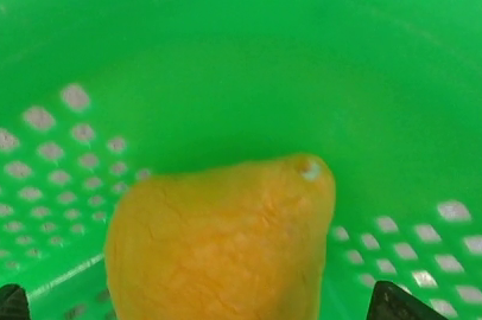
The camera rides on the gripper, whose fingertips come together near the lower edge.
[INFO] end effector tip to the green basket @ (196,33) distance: 2.2 inches.
